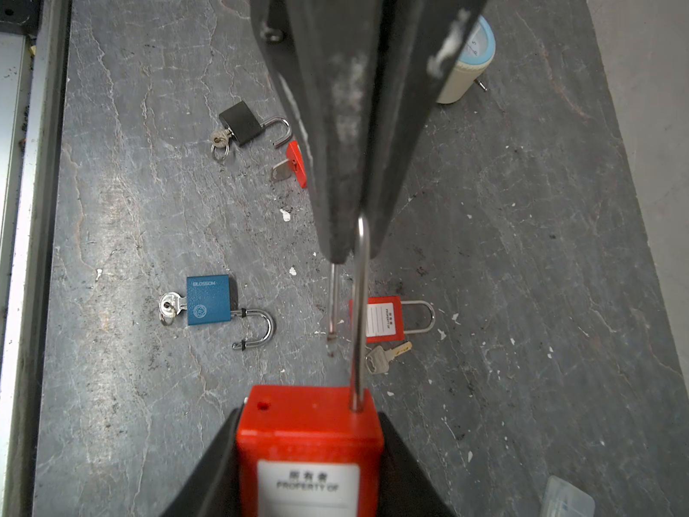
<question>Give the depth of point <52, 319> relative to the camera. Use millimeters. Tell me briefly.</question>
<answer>Point <52, 319> lies at roughly 198 mm from the camera.</answer>
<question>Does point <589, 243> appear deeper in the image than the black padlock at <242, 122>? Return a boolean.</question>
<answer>True</answer>
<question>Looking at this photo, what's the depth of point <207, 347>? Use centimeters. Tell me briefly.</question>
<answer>From the lens, point <207, 347> is about 23.5 cm away.</answer>
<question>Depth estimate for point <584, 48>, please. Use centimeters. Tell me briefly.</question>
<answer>The distance from the camera to point <584, 48> is 49.4 cm.</answer>
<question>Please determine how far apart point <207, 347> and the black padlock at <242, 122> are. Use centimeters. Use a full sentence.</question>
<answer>Point <207, 347> and the black padlock at <242, 122> sit about 19.7 cm from each other.</answer>
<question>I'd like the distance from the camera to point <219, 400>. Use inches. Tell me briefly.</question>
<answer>Looking through the camera, point <219, 400> is about 9.1 in away.</answer>
